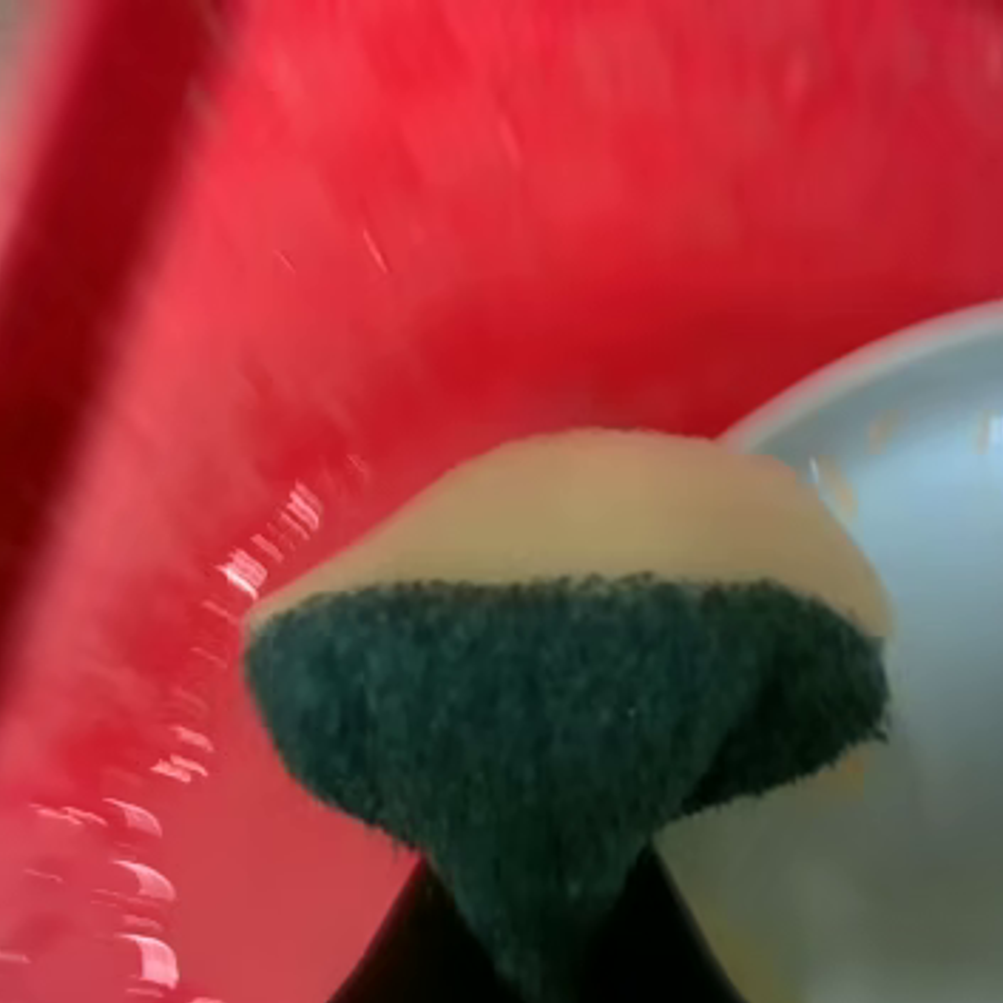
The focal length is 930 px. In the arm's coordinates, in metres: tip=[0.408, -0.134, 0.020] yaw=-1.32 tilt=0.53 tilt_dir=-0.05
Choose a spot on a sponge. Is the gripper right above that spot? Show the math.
Sponge: at (575, 663)
Where the gripper would land: (538, 840)
Gap right in the image ~ -0.003 m
Gap up in the image ~ 0.022 m
Image right, in the arm's axes = (cos(yaw), sin(yaw)) = (cos(-1.32), sin(-1.32)) = (0.248, -0.969)
Image up, in the arm's axes = (-sin(yaw), cos(yaw)) = (0.969, 0.248)
Move = gap right * image right + gap up * image up = -0.003 * (0.248, -0.969) + 0.022 * (0.969, 0.248) = (0.021, 0.008) m
New position = tip + move = (0.408, -0.134) + (0.021, 0.008) = (0.429, -0.126) m
Length of the move = sqrt(0.021**2 + 0.008**2) = 0.022 m
Lined up (within 0.02 m)? 0.022 >= 0.02, so no
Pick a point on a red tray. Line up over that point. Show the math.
Red tray: at (385, 231)
Where the gripper would land: (538, 840)
Gap right in the image ~ -0.017 m
Gap up in the image ~ 0.070 m
Image right, in the arm's axes = (cos(yaw), sin(yaw)) = (cos(-1.32), sin(-1.32)) = (0.248, -0.969)
Image up, in the arm's axes = (-sin(yaw), cos(yaw)) = (0.969, 0.248)
Move = gap right * image right + gap up * image up = -0.017 * (0.248, -0.969) + 0.070 * (0.969, 0.248) = (0.064, 0.034) m
New position = tip + move = (0.408, -0.134) + (0.064, 0.034) = (0.472, -0.100) m
Length of the move = sqrt(0.064**2 + 0.034**2) = 0.072 m
Lined up before the move (within 0.02 m)? 0.072 >= 0.02, so no
